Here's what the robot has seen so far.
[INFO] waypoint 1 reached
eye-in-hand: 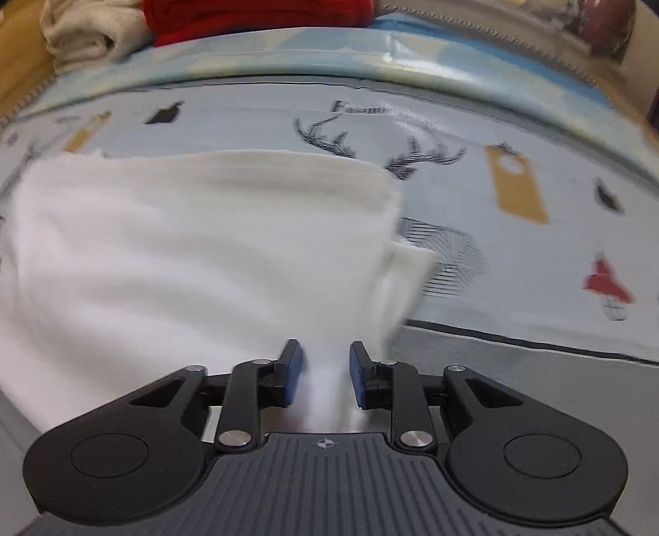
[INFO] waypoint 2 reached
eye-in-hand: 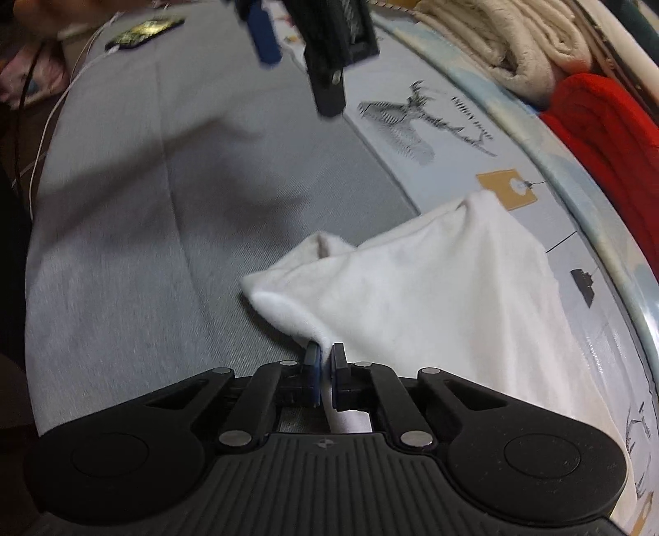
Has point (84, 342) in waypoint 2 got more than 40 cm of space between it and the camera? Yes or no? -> No.
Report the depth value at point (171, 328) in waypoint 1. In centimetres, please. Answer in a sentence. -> Point (171, 328) in waypoint 1 sits about 14.9 cm away.
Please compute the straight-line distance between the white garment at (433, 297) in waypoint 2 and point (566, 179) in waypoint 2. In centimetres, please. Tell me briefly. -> ~49.1 cm
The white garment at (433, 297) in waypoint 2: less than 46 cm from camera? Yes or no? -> Yes.
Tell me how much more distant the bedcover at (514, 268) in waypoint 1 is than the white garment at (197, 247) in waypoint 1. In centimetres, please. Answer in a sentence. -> That's about 3.9 cm.
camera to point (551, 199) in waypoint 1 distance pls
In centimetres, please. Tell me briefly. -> 25.9 cm.
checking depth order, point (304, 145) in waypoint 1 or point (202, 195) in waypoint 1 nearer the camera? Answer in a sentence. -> Point (202, 195) in waypoint 1 is in front.
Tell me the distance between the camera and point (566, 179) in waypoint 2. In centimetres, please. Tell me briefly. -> Maybe 43.9 cm.
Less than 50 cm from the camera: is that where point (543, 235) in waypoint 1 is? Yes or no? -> Yes.
